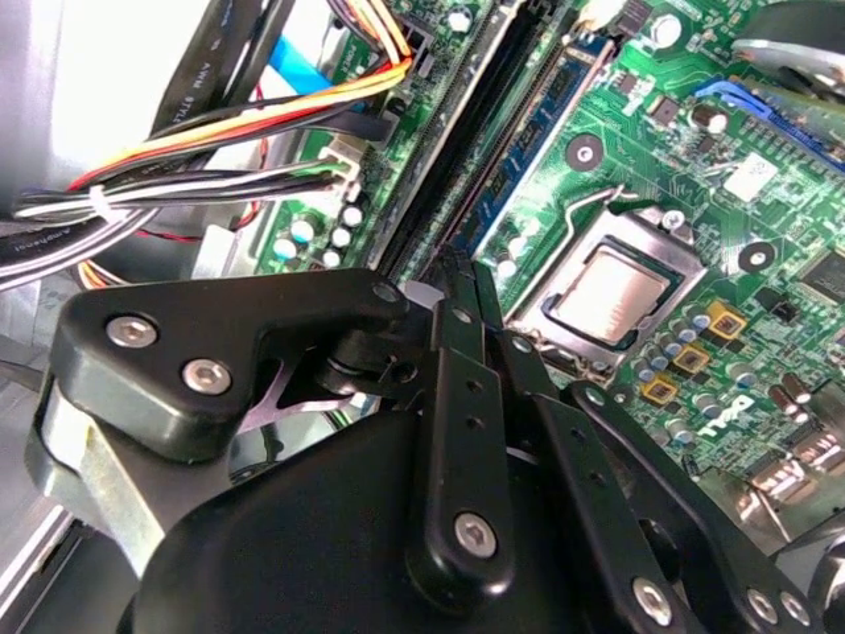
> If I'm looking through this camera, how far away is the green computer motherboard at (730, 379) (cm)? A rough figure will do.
about 21 centimetres
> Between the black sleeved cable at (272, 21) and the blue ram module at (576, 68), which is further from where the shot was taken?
the blue ram module
